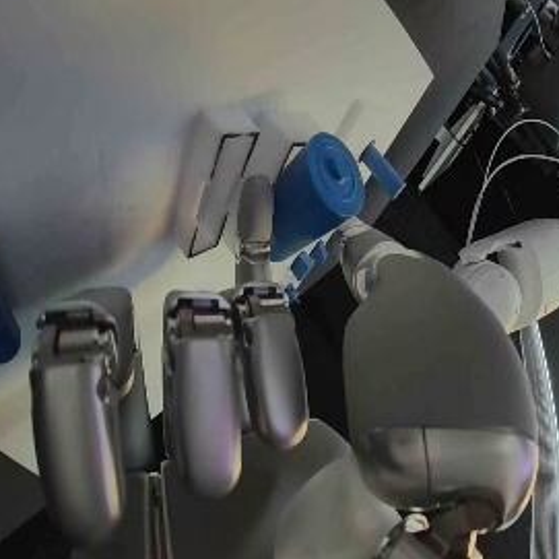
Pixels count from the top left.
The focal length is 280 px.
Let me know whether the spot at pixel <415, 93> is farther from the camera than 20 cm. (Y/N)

Y

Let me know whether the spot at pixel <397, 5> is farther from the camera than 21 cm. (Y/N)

N

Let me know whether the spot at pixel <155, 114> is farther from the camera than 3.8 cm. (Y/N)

Y

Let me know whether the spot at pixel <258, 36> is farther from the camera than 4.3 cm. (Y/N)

Y

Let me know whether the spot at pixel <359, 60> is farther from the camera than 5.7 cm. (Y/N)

Y

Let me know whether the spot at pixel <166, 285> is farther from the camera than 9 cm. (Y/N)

Y

